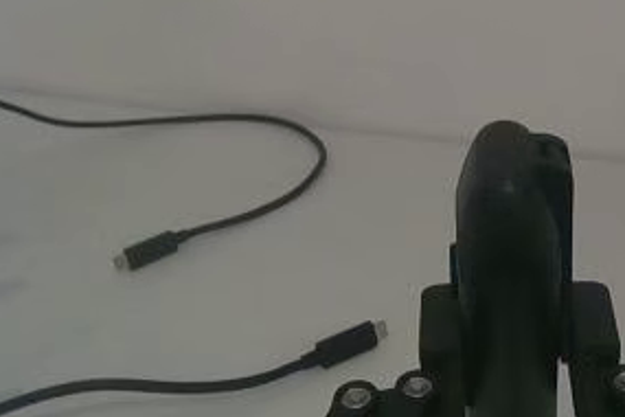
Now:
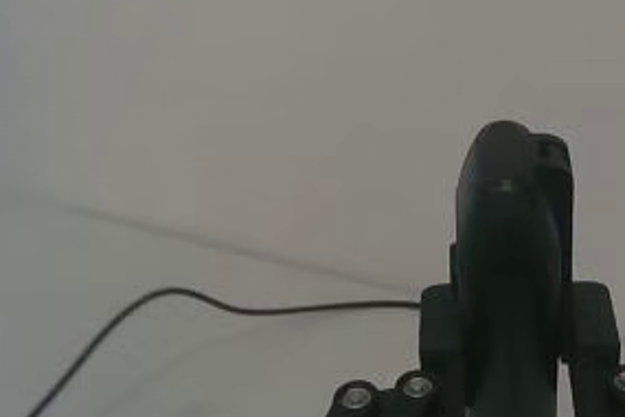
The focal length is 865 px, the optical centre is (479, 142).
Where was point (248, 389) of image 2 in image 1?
[81, 195]
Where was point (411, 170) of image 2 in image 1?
out of view
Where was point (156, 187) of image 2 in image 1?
out of view
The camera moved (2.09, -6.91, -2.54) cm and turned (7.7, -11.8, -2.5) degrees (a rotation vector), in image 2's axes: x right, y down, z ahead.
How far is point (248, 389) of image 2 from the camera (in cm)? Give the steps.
Same point in image 1: (81, 195)
Lens distortion: small
Corrected for the turn = (81, 195) rotated by (-7.7, 11.8, 2.5) degrees = (272, 293)
Shift in y = 293 − 389 = -96 px
Pixels from centre = 293 − 142 = 151 px
Depth = (focal length × move down − pixels from centre × move ahead) ÷ shift = (865 × (-6.91) − 151 × (-2.54)) ÷ (-96) = (-5977.15 − (-383.54)) ÷ (-96) = -5593.61 ÷ (-96) = 58.3 cm
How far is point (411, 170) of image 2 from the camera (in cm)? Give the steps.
Same point in image 1: out of view, so can't triangulate
Depth by eye ≈ 68.0 cm
